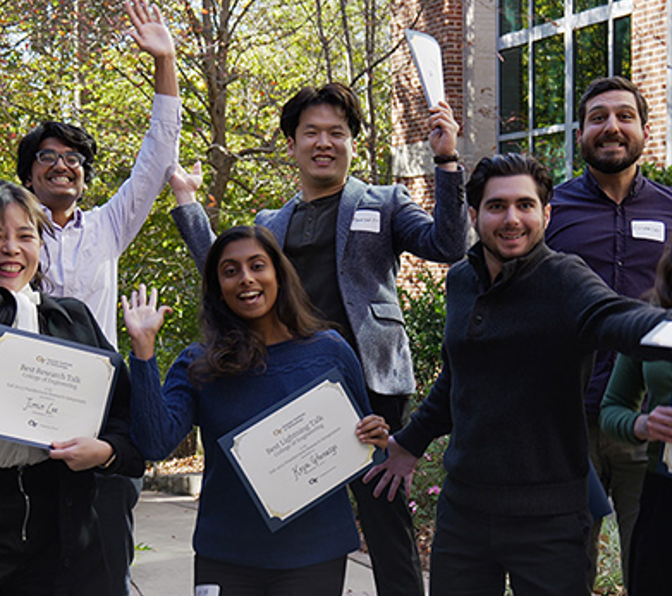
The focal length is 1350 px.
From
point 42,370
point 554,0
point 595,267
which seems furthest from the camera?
point 554,0

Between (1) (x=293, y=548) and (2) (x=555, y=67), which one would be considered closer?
(1) (x=293, y=548)

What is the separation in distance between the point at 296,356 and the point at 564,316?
94 cm

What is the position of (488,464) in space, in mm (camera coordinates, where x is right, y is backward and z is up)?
(458, -4024, -499)

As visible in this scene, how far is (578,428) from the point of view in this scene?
4.08 m

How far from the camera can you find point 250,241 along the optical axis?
4376 millimetres

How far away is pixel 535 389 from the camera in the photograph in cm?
401

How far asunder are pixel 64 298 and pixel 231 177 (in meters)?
13.1

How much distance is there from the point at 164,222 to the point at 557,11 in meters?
5.53

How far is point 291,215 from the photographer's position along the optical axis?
5151mm

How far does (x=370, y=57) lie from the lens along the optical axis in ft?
49.7

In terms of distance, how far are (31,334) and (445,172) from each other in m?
1.71

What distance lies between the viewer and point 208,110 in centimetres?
1596

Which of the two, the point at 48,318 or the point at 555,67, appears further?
the point at 555,67

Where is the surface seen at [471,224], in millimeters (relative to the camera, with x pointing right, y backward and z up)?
(467, -4678, 252)

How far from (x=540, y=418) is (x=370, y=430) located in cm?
59

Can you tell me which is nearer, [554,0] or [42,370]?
[42,370]

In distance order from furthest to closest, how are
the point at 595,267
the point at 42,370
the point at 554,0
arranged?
the point at 554,0
the point at 595,267
the point at 42,370

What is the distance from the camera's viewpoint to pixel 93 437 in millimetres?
4087

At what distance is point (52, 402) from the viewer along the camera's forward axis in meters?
3.98

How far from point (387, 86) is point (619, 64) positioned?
423 cm

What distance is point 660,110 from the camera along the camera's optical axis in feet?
48.2

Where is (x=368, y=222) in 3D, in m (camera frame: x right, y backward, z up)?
(0.12, -4.96, 0.27)
